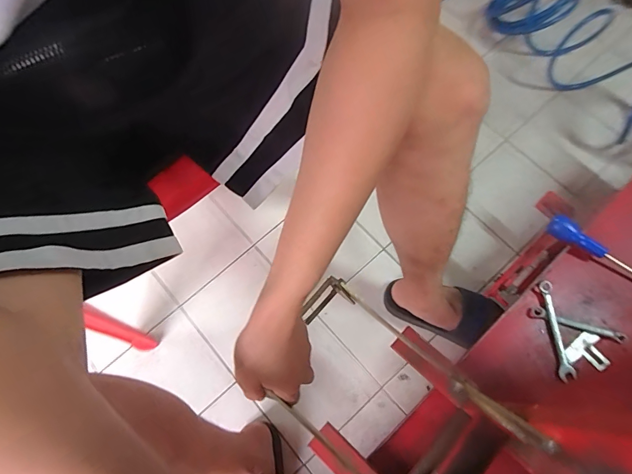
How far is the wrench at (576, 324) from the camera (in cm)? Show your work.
Edge pixels: (526, 311), (623, 341)
Actual span parallel to the image plane: about 15.4 cm
Span in the image = sqrt((623 - 526)^2 + (341 - 311)^2) = 102 px
Focal length: about 370 px
Distance = focal length * actual span / span in the image = 370 * 15.4 / 102 = 55.9 cm
